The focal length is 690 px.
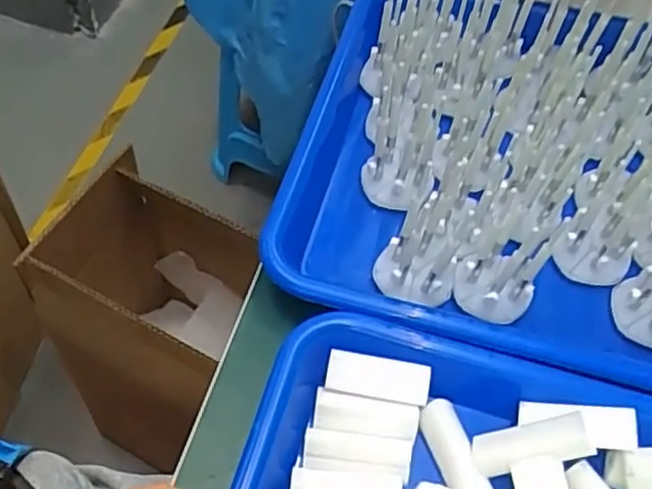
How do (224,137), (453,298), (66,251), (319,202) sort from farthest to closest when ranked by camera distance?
1. (224,137)
2. (66,251)
3. (319,202)
4. (453,298)

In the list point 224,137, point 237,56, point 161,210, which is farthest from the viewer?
point 224,137

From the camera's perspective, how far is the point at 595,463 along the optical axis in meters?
0.301

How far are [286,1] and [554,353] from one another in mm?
713

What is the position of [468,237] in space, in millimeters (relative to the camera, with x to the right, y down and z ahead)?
(71, -3, 356)

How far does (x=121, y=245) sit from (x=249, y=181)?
429 mm

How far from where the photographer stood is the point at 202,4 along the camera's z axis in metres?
1.140

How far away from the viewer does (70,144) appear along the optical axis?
173.7 cm

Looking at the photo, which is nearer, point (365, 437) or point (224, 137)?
point (365, 437)

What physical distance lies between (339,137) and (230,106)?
80.0 centimetres

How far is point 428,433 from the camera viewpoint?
30.6 cm

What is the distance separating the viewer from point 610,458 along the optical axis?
0.990ft

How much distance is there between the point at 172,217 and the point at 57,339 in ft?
0.681

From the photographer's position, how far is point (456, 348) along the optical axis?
31.4 cm

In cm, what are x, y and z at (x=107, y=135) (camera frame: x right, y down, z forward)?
(-44.5, -22.2, 138.5)

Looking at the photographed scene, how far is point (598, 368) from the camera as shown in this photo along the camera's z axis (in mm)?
315

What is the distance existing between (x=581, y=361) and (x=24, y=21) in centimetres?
154.5

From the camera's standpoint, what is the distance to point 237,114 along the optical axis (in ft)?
3.893

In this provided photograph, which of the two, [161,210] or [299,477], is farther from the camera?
[161,210]

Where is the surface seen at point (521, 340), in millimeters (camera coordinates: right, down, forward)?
(87, 43, 317)

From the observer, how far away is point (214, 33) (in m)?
1.111

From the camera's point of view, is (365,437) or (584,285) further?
(584,285)

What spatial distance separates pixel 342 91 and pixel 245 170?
85.4cm
